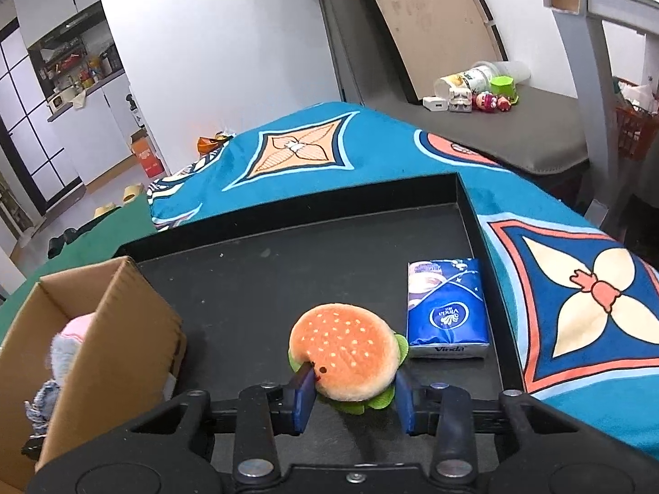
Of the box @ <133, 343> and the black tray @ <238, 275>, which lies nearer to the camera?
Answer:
Looks like the box.
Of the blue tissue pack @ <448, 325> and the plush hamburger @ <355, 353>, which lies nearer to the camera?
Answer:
Looks like the plush hamburger.
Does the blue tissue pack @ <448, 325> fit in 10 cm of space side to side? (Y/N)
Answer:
Y
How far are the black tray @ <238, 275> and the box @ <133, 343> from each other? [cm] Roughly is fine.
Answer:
~14 cm
